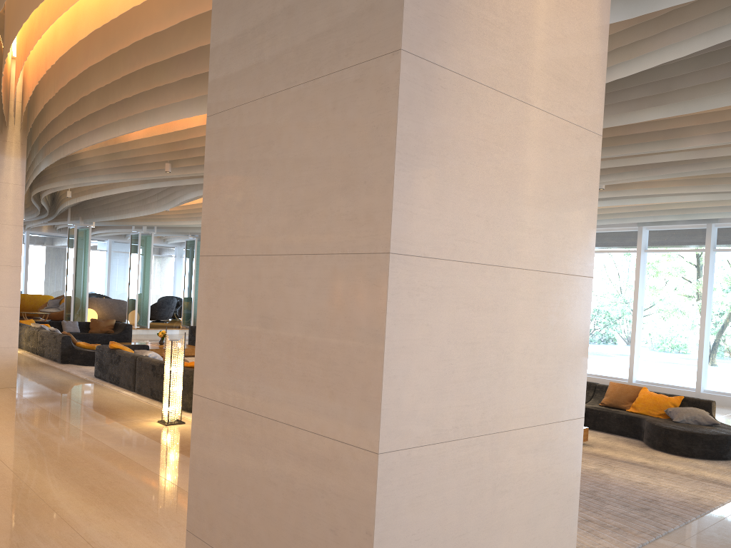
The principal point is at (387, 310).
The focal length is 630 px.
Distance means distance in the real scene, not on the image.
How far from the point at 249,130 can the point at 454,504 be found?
166 centimetres

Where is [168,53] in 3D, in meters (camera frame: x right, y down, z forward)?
(-1.96, -2.30, 5.65)

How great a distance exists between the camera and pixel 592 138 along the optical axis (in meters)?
2.74

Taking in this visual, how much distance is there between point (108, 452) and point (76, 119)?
13.5ft

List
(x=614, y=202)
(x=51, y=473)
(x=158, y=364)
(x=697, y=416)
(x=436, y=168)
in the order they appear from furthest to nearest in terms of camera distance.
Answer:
(x=614, y=202), (x=158, y=364), (x=697, y=416), (x=51, y=473), (x=436, y=168)

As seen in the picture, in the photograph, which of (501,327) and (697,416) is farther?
(697,416)

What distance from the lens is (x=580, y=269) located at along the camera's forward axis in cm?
273

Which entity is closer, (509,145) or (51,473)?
(509,145)

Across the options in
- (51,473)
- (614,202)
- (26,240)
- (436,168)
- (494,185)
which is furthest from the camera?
(26,240)

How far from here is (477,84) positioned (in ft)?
7.21

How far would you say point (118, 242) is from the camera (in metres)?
27.6

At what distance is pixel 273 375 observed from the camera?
7.87 feet

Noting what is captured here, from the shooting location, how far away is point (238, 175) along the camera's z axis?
103 inches

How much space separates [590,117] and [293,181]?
133 cm

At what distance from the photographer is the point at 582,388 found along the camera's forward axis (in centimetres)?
280

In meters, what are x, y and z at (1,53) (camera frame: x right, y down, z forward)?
(-5.43, -3.62, 8.90)

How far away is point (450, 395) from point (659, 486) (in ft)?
16.2

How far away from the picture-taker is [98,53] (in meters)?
6.09

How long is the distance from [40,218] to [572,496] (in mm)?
20416

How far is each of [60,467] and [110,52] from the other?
3865 mm

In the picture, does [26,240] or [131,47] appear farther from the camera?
[26,240]

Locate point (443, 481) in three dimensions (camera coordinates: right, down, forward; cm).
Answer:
(19, 59, 219)

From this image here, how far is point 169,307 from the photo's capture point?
25.0m
